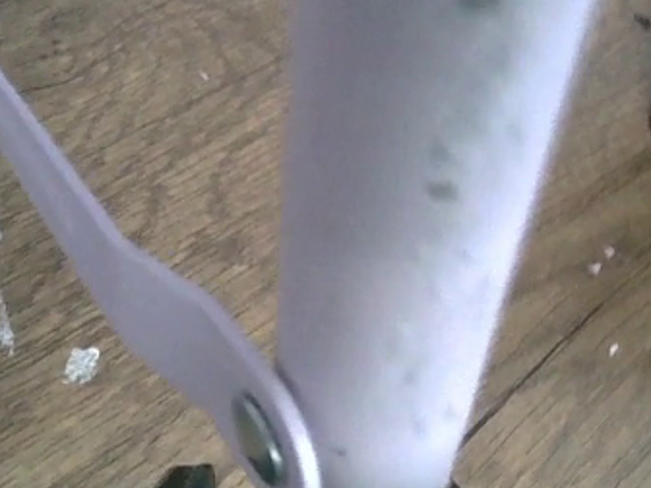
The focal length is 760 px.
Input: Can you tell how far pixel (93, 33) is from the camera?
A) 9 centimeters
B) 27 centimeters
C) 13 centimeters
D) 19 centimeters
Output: D)
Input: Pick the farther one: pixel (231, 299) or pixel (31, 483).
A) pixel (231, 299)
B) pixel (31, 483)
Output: A)
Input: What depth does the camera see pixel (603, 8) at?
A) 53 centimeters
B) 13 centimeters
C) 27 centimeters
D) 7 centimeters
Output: C)
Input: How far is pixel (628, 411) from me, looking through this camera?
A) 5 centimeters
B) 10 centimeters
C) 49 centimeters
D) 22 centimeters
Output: D)
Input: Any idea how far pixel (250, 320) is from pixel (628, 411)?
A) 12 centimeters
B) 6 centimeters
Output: A)
